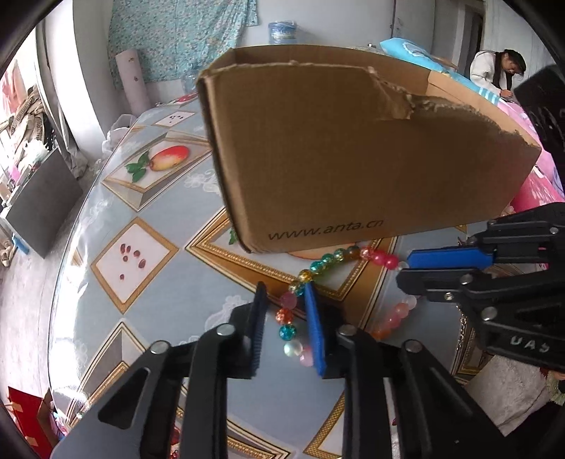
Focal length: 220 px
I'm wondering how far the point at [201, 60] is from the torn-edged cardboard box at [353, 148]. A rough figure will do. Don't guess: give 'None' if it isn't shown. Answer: Around 2162 millimetres, point to point.
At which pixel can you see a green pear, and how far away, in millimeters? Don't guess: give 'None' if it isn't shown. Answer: None
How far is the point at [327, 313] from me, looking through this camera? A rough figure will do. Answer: About 94 millimetres from the camera.
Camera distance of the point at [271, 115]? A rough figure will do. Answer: It's 72 millimetres away.
